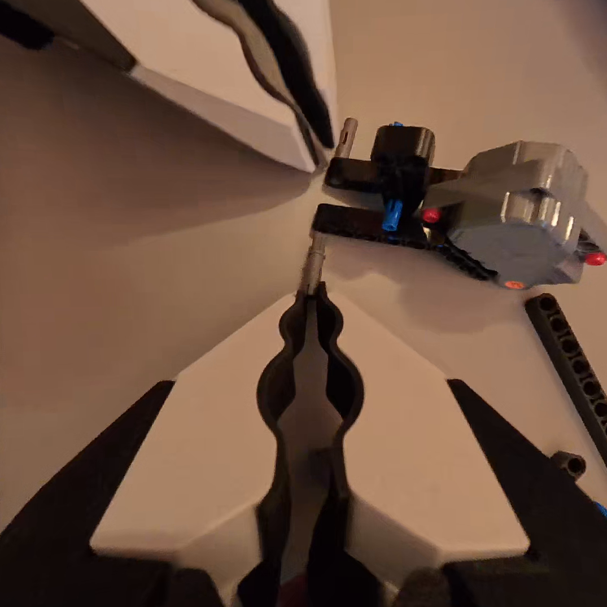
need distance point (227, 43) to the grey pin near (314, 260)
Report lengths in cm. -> about 6.3 centimeters
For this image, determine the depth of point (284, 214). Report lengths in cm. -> about 16.2 centimeters
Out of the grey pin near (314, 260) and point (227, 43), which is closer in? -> point (227, 43)
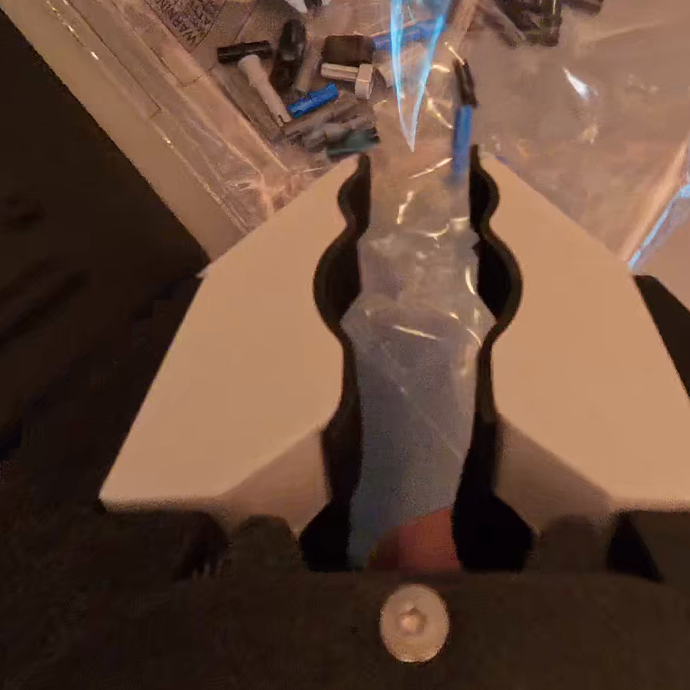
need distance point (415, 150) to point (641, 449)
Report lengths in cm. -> about 12.8 centimeters
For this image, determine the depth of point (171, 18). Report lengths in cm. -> about 17.5 centimeters
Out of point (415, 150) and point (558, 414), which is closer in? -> point (558, 414)
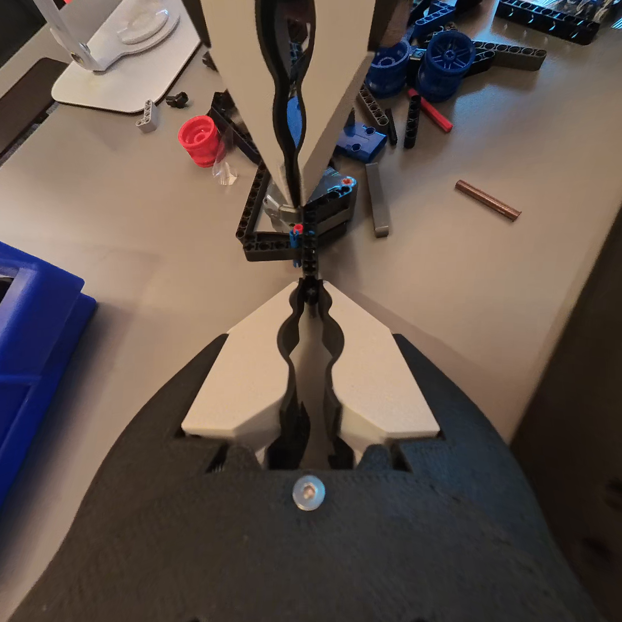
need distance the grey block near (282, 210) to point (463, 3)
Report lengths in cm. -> about 22.7 centimeters
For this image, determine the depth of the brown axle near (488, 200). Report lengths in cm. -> about 15.2 centimeters
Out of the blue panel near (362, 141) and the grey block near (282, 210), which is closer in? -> the grey block
